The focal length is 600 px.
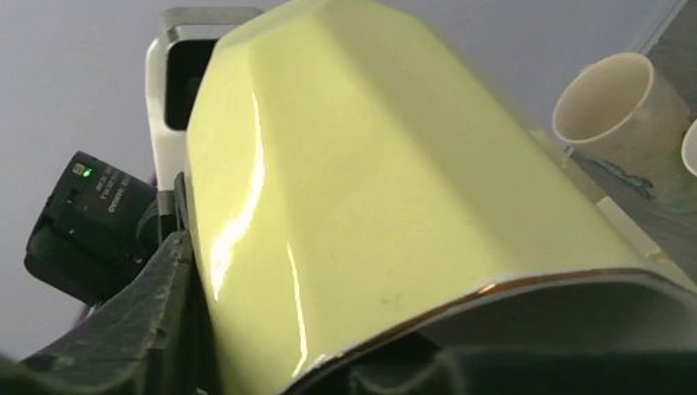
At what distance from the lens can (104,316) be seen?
0.296ft

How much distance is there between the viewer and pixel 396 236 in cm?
9.0

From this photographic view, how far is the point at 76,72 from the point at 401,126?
63.0 centimetres

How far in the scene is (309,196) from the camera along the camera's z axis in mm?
100

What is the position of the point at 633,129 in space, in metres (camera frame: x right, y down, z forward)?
(0.225, -0.055, 0.511)

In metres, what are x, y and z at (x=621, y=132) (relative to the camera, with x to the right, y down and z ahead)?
(0.216, -0.053, 0.512)

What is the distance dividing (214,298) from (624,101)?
0.529 metres

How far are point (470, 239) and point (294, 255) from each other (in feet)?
0.086

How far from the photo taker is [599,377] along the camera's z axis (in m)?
0.036

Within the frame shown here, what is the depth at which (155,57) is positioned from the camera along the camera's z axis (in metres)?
0.210

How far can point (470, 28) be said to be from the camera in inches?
29.87

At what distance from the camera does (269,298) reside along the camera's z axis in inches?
3.67

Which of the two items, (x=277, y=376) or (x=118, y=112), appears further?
(x=118, y=112)

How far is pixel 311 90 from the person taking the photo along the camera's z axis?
115 mm

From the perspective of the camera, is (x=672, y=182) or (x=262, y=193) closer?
(x=262, y=193)

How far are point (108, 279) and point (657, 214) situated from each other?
20.80 inches

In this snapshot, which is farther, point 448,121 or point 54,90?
point 54,90

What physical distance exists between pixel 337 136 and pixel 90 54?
2.031 ft

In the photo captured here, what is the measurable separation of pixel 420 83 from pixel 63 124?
63.5 cm

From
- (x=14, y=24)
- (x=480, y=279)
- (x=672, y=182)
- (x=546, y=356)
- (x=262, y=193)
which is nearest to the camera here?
(x=546, y=356)

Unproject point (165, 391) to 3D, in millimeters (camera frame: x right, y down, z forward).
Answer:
(-21, 22, 66)

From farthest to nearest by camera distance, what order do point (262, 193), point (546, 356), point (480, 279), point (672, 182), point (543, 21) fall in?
point (543, 21), point (672, 182), point (262, 193), point (480, 279), point (546, 356)

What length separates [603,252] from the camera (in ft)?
0.293
